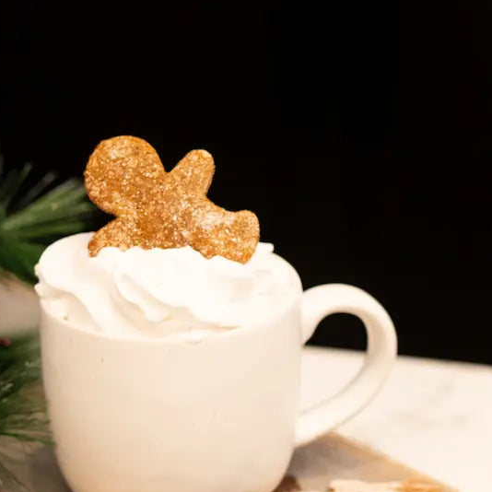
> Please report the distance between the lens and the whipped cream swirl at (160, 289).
0.620 metres
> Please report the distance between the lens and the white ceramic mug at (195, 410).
0.631 metres
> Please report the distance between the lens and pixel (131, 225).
0.652 metres
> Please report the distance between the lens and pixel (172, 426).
0.632 metres
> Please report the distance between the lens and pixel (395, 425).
0.760 metres
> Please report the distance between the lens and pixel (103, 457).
0.645 metres
